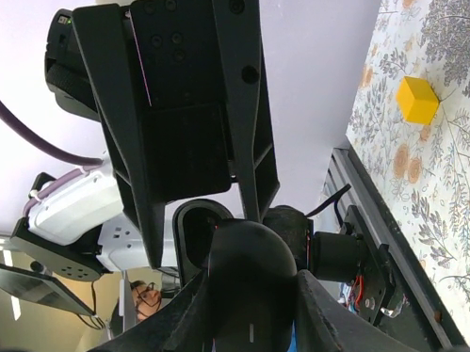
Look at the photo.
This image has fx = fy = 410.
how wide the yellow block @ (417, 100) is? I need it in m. 0.044
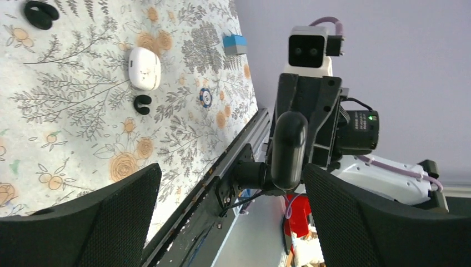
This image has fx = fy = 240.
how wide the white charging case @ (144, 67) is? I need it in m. 0.042
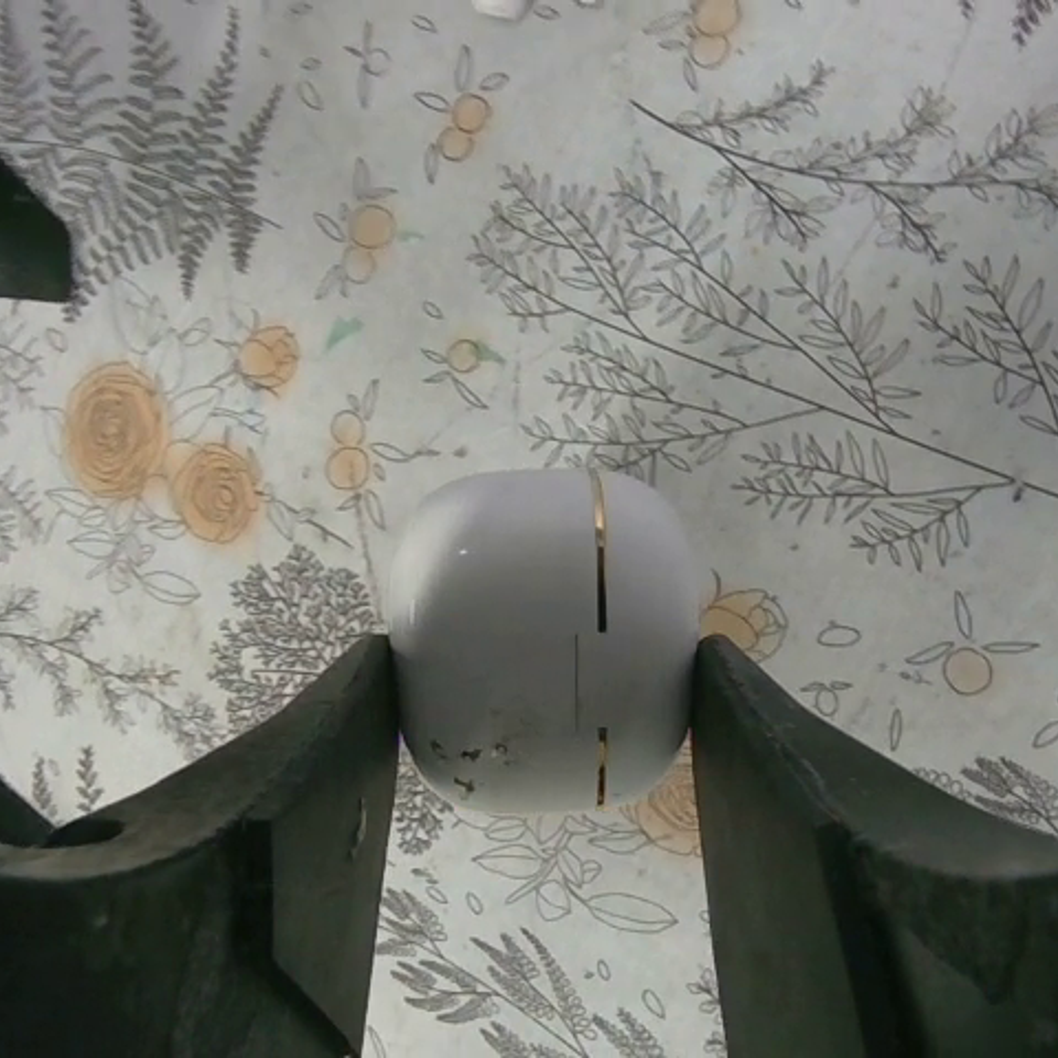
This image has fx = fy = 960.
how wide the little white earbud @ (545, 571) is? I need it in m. 0.043
